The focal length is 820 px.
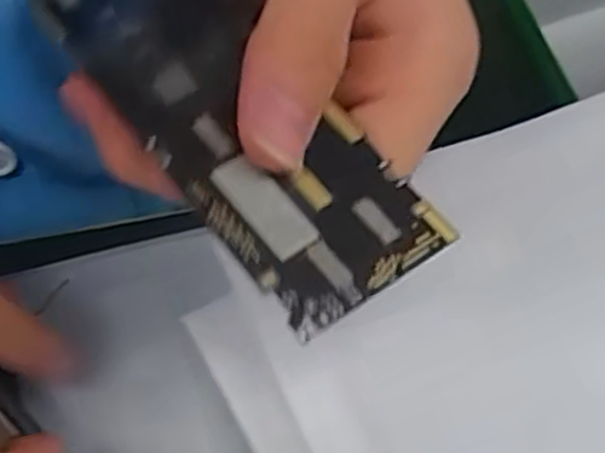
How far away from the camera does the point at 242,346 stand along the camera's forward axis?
0.741 ft

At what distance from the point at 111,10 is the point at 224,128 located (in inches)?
1.74

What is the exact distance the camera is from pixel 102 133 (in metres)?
0.188

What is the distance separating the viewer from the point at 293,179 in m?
0.179

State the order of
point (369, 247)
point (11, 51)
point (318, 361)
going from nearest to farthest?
point (369, 247), point (318, 361), point (11, 51)

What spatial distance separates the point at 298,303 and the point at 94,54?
0.076 meters

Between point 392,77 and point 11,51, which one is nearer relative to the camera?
point 392,77

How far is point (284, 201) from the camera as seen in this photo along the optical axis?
0.579 ft

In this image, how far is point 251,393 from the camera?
0.727ft

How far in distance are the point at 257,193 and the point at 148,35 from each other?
51mm

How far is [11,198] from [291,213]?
0.565 ft

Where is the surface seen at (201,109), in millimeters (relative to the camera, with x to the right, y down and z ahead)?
(-23, -27, 184)

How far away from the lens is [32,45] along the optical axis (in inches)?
9.62

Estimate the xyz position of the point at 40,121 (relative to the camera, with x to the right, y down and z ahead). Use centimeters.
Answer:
(-8.5, -3.4, 25.8)

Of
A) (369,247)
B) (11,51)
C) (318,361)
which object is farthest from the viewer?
(11,51)

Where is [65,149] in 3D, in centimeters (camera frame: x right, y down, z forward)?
(-8.0, -2.6, 27.0)

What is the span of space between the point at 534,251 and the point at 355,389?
0.077m

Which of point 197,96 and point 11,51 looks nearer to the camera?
point 197,96

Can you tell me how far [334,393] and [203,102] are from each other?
0.270 ft

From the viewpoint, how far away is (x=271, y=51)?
6.90 inches

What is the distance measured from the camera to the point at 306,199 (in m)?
0.179

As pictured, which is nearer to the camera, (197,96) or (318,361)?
(197,96)

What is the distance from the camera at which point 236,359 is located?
225mm
